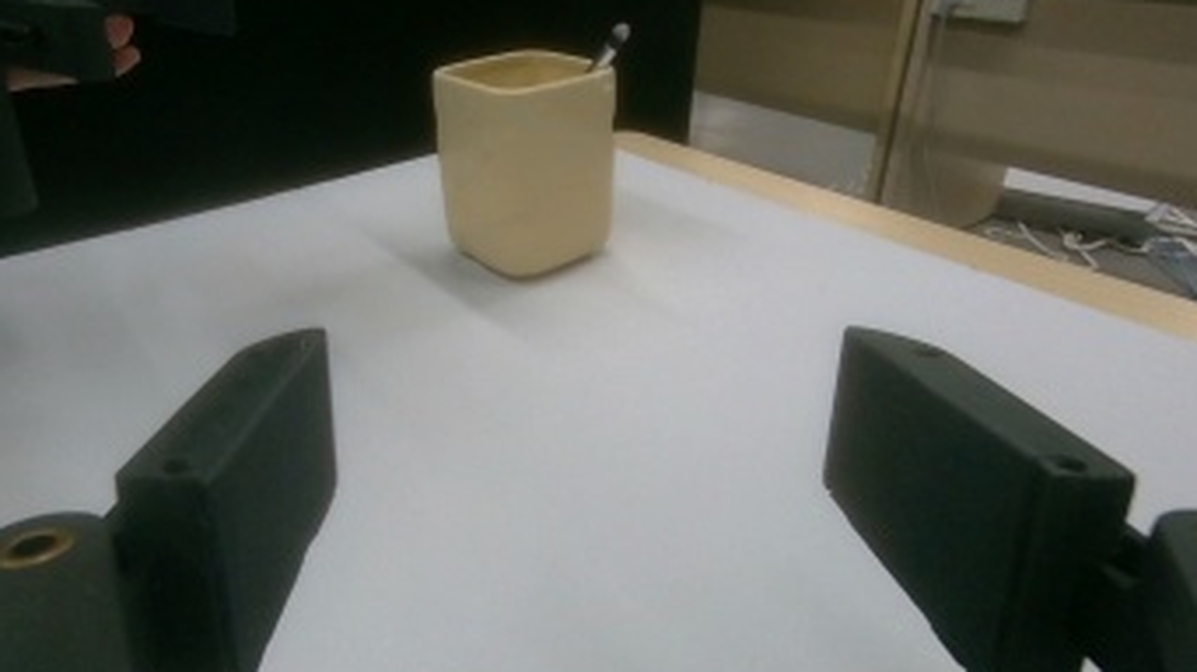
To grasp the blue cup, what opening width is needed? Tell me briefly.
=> I don't see a blue cup.
What's the grasp width for the cup? Tell me briefly.
=> About 95 millimeters, judging by the image.
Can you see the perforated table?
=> no
